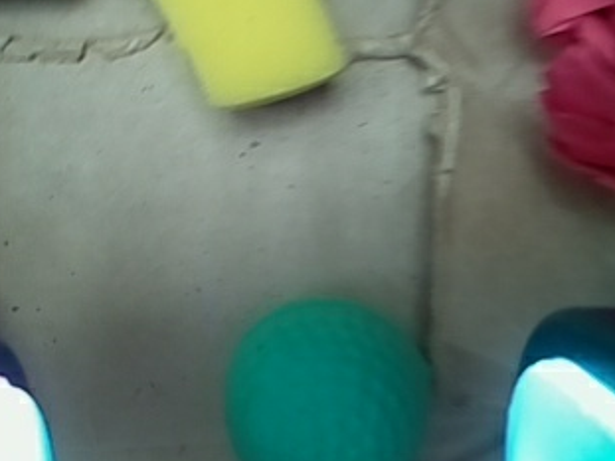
Prompt: Could you tell me how far apart the point at (x=50, y=56) and the point at (x=273, y=186) really are? Use a full sentence.
Response: Measured point to point, the point at (x=50, y=56) and the point at (x=273, y=186) are 5.8 cm apart.

Prompt: depth check: the point at (x=412, y=434) vs the point at (x=263, y=218), which is farther
Use a full sentence.
Response: Between the point at (x=412, y=434) and the point at (x=263, y=218), the object deeper in the scene is the point at (x=263, y=218).

Prompt: Compute the depth of the green ball at (x=329, y=404) in camera coordinates. Use a full sentence.
Response: Looking through the camera, the green ball at (x=329, y=404) is about 12.0 cm away.

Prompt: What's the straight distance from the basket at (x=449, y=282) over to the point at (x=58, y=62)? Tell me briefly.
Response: I don't see the basket anywhere in the frame.

